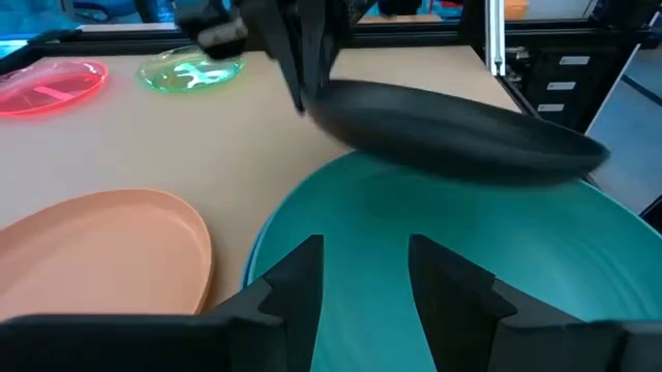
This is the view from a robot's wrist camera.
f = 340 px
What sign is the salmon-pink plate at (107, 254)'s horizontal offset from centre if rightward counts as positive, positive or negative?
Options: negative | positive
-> negative
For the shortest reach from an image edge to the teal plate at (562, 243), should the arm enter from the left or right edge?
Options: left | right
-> right
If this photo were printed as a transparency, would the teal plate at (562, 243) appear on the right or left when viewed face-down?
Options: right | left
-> left
